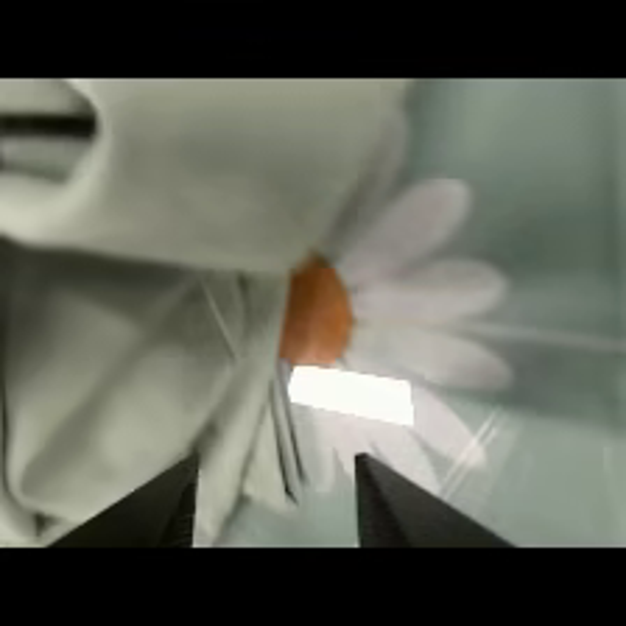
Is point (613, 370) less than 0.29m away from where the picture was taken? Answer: yep
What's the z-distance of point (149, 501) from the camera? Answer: 0.154m
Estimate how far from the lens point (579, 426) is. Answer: 0.153m
